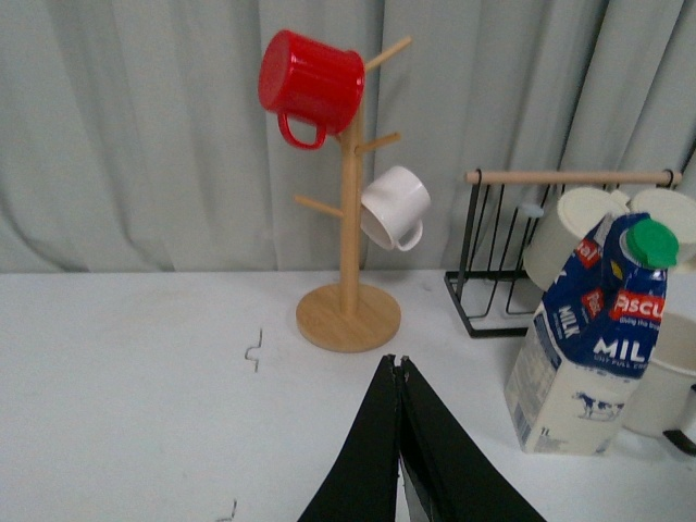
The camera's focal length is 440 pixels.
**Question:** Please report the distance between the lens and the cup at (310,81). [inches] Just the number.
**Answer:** 13.4

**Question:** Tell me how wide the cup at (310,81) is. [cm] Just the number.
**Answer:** 8.8

